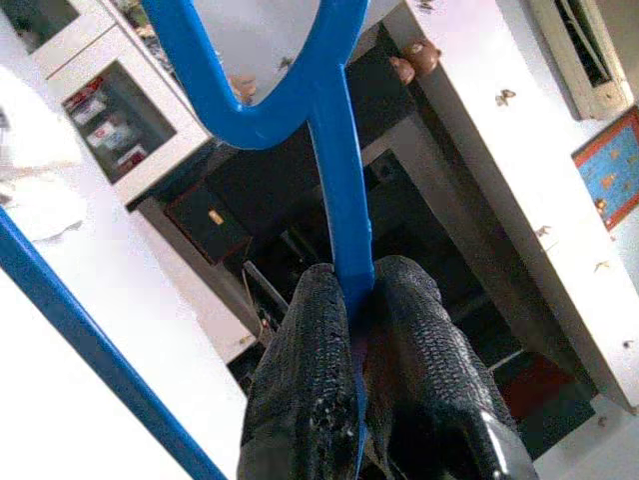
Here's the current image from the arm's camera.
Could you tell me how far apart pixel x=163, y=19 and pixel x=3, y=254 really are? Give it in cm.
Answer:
Around 5.8cm, point to point.
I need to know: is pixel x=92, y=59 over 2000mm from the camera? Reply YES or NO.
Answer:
NO
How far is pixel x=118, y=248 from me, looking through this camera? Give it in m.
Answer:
It's roughly 0.595m from the lens.
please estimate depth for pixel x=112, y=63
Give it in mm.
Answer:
Estimated at 1146mm.
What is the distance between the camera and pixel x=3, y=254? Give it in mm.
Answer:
Pixel x=3, y=254 sits about 83mm away.
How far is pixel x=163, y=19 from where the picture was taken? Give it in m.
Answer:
About 0.071m.
